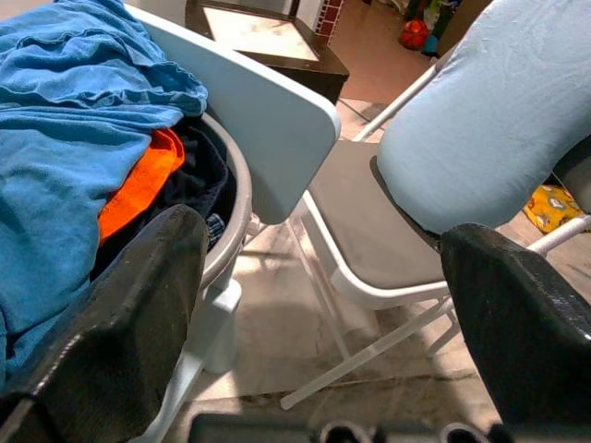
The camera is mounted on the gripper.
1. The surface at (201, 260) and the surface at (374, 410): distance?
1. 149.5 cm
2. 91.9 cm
2
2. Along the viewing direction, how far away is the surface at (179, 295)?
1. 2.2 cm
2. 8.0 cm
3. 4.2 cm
2
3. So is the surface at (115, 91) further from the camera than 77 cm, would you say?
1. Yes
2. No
2
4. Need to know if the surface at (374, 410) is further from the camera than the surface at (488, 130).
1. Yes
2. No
1
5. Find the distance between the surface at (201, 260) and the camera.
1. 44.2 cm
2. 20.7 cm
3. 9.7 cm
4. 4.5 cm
3
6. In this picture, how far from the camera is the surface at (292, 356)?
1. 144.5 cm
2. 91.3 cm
2
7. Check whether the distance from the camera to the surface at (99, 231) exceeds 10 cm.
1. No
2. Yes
2
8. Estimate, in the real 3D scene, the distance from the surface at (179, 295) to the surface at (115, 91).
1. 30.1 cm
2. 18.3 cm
1
